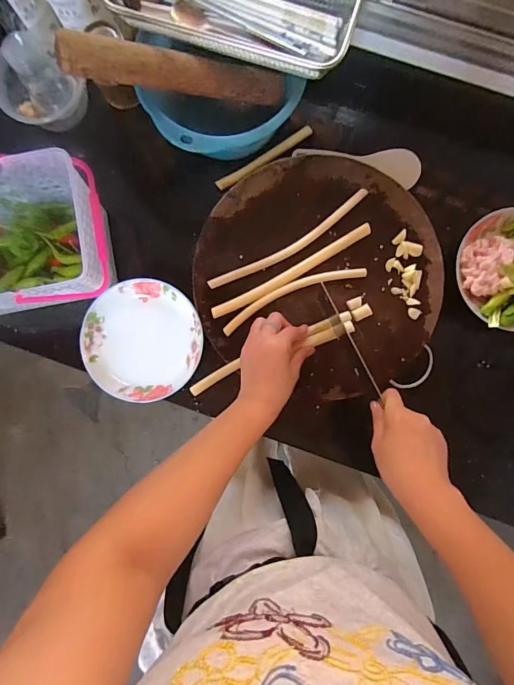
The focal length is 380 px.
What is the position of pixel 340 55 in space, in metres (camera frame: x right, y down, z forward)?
(0.099, -0.340, 0.452)

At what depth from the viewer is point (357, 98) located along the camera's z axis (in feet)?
2.065

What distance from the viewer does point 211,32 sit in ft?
1.514

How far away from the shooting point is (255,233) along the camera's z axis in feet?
1.820

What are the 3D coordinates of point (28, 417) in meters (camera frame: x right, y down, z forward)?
(-0.838, 0.277, 1.399)

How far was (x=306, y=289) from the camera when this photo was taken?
0.547 m

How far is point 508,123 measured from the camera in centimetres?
57.8

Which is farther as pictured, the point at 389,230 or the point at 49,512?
the point at 49,512

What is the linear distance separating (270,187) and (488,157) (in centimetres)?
36.3

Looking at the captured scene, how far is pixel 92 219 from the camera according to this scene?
49.7 centimetres

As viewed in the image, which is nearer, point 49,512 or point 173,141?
point 173,141

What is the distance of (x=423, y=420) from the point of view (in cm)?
41.1

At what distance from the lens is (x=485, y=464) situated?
56.5 cm

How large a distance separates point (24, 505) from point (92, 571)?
1392 millimetres

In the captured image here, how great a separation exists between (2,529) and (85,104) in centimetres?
143.9

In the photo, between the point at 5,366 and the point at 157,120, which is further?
the point at 5,366

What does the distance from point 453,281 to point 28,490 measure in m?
1.540

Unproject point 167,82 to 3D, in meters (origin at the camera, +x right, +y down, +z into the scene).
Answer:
(-0.111, -0.322, 0.472)

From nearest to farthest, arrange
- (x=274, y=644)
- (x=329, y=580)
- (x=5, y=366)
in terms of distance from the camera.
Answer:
(x=274, y=644)
(x=329, y=580)
(x=5, y=366)

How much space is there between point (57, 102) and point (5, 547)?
1.455 meters

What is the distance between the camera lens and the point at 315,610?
299 millimetres

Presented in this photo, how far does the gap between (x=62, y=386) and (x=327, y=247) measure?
3.844 ft

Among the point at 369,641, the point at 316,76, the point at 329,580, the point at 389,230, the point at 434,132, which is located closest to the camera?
the point at 369,641
